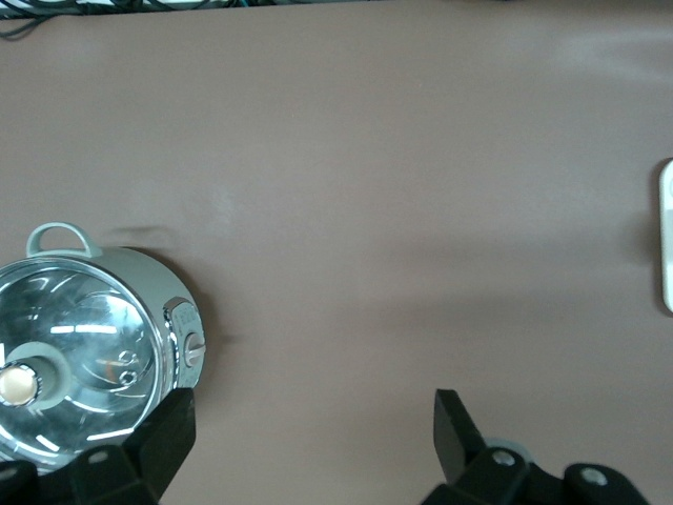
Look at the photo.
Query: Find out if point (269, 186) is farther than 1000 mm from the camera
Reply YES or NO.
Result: NO
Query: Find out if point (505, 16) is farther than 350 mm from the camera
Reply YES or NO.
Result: YES
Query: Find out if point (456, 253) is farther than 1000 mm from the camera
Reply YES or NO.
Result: NO
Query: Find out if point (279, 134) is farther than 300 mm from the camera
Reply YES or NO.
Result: YES
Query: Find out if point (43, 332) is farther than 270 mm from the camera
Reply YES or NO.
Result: YES
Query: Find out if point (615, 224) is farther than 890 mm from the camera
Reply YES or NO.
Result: NO
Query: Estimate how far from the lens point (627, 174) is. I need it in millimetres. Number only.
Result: 550
